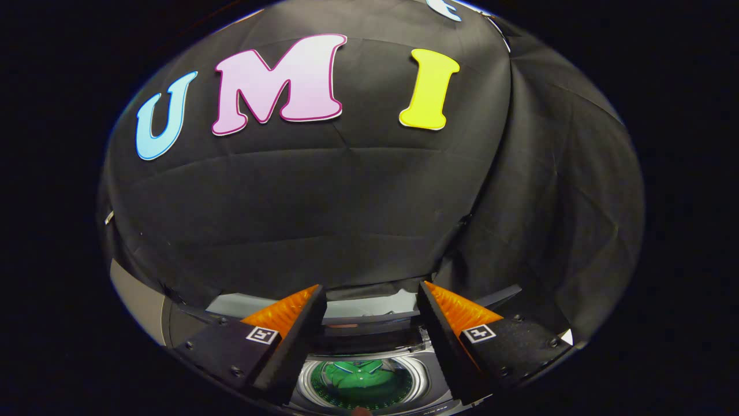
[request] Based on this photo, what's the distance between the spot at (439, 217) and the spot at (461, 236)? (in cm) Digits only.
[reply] 20.2
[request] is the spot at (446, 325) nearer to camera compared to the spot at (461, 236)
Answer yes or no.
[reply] yes
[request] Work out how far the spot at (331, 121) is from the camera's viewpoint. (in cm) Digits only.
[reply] 40.2
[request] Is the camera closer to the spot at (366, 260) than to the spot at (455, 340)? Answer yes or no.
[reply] no
